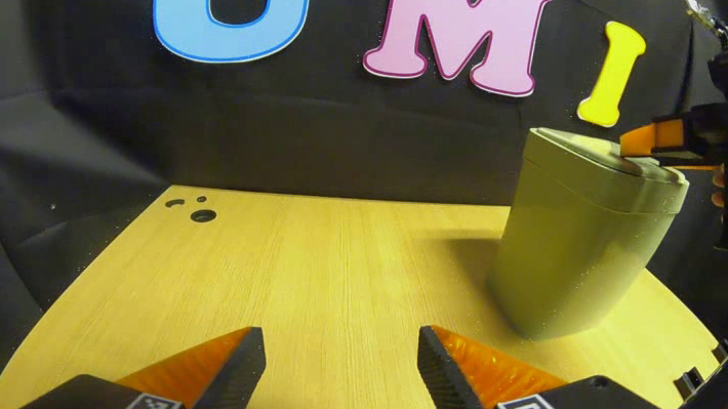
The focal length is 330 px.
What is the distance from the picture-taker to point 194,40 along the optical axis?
463 millimetres

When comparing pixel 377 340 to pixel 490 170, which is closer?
pixel 377 340

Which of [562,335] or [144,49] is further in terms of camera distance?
[144,49]

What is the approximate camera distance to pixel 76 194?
0.553 meters

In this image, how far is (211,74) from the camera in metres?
0.514

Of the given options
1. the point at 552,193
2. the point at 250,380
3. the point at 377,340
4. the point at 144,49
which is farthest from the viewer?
the point at 144,49

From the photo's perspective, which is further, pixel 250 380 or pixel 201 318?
pixel 201 318

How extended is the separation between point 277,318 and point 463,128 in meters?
0.517

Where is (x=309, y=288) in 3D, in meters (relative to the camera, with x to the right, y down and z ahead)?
(-0.080, 0.144, 0.472)

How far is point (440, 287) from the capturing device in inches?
19.89

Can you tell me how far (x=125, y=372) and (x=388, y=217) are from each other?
58.8 cm

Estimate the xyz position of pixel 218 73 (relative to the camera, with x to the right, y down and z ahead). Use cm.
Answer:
(-26.4, -27.3, 51.6)

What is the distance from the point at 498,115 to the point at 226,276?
60.6 centimetres

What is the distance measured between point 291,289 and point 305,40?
18.50 inches

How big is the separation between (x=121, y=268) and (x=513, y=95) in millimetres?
804

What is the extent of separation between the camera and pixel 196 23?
443 millimetres

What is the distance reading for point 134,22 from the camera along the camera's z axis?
0.413 metres

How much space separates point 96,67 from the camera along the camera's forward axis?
447mm

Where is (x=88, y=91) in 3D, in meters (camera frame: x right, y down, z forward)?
(-0.580, -0.266, 0.474)

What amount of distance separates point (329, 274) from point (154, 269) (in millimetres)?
288

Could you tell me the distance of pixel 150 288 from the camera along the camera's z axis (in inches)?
15.69

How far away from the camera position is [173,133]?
1.915 feet

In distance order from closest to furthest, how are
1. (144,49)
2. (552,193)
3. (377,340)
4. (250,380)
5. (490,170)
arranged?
(250,380)
(552,193)
(377,340)
(144,49)
(490,170)
